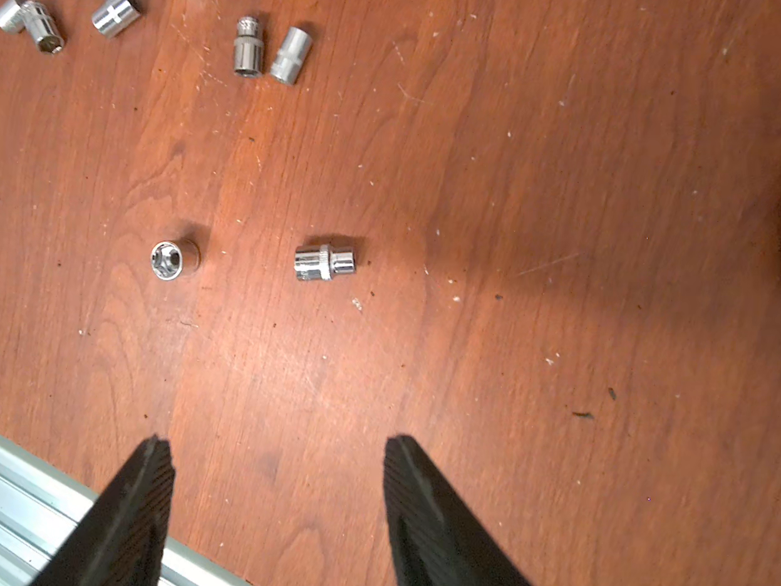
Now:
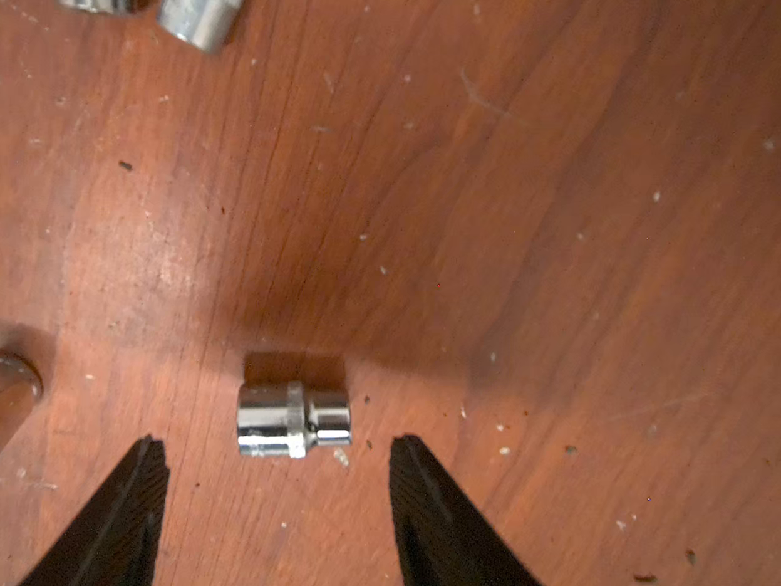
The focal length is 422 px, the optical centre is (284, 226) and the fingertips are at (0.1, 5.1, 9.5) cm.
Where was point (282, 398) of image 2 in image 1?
[317, 248]
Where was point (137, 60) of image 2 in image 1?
[260, 93]
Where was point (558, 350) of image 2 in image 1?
[475, 227]
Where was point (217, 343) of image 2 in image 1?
[288, 229]
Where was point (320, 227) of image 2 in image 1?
[339, 162]
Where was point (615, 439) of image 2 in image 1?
[526, 289]
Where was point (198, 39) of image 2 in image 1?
[285, 77]
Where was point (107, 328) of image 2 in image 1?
[235, 223]
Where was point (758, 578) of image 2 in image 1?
[675, 418]
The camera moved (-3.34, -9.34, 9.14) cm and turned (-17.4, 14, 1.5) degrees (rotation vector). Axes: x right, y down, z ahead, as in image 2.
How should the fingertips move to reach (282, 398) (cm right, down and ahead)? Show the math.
Same point in image 1: (317, 248)
Lens distortion: small
Without the rotation = (317, 248) rotated by (17.4, -14, -1.5) degrees = (211, 117)
Shift in y = 117 - 398 = -281 px
Pixels from centre = 117 - 226 = -109 px
Depth = (focal length * move down - pixels from centre * move ahead) / shift = (422 * (-9.34) - (-109) * 9.14) / (-281) = (-3941.48 - (-996.26)) / (-281) = -2945.22 / (-281) = 10.5 cm
Right of the camera ≈ 0.0 cm
Down from the camera ≈ 4.0 cm
From the fingertips = (right, down, depth) - fingertips = (0.0, 4.0, 10.5) - (0.1, 5.1, 9.5) = (-0.1, -1.1, 1.0) cm
Is that point where the fingertips would close? maybe
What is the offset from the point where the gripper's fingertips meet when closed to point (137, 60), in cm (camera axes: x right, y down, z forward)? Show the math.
Same point in image 1: (260, 93)
Lens distortion: small, but non-square pixels can throw off triangulation
Estimated depth ≈ 9.4 cm
Right of the camera ≈ -3.3 cm
Down from the camera ≈ -3.5 cm
From the fingertips = (right, down, depth) - fingertips = (-3.3, -3.5, 9.4) - (0.1, 5.1, 9.5) = (-3.4, -8.6, -0.1) cm
Is that point where the fingertips would close? no
